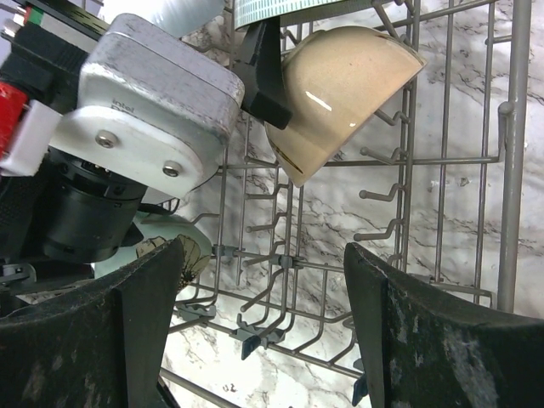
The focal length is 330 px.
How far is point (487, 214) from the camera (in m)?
0.253
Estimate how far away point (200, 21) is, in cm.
30.3
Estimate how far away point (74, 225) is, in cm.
17.8
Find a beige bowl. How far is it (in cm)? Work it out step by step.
Position in the image: (344, 71)
Endpoints: (270, 144), (383, 34)
Size in the image = √((383 - 270)² + (144 - 34)²) = 158 px
Real size ≈ 9.2 cm
Distance from the camera = focal length · real size / size in the image = 330 · 9.2 / 158 = 19.2 cm
